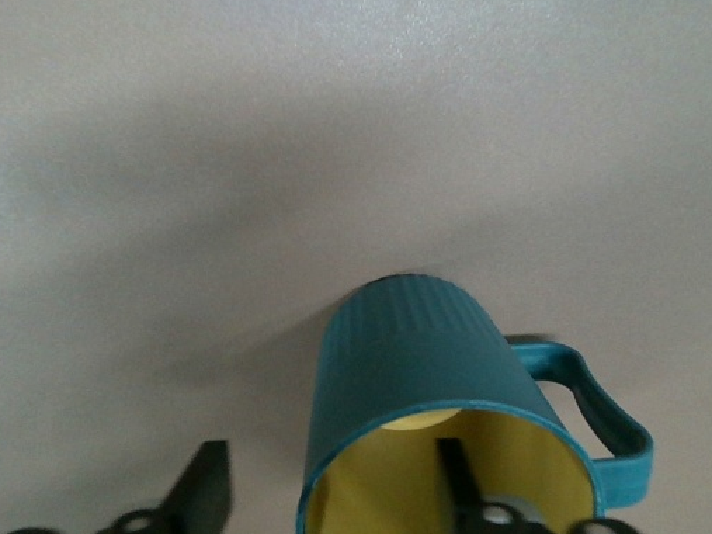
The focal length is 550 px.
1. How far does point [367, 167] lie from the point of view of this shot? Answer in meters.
0.200m
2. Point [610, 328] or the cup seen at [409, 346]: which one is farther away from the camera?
point [610, 328]
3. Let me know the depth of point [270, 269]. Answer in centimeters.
21.2cm
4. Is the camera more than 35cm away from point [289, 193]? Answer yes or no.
no
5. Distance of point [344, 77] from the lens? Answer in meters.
0.189m
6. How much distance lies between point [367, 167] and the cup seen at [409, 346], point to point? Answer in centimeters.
7.1cm
